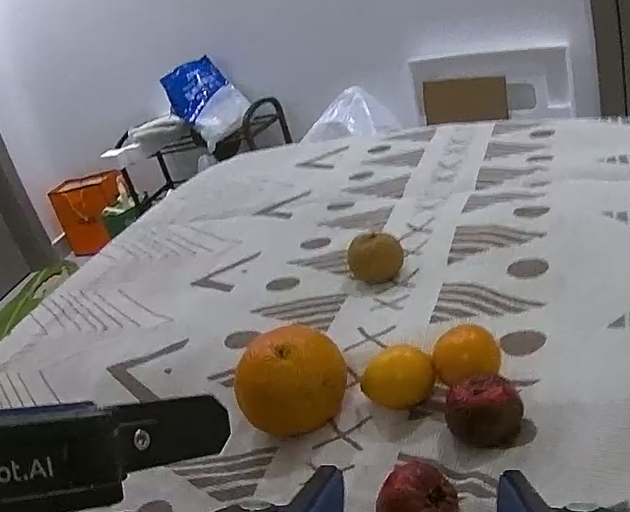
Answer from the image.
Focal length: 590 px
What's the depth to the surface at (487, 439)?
18 centimeters

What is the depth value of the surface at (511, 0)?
142 centimeters

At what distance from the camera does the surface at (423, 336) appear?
23 centimeters

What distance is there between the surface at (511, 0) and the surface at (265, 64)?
80 centimeters

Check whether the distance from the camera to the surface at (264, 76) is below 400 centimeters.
yes

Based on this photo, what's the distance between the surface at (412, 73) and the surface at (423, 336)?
152 centimeters

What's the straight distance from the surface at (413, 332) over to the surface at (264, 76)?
176 centimeters

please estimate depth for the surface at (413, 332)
24 centimeters

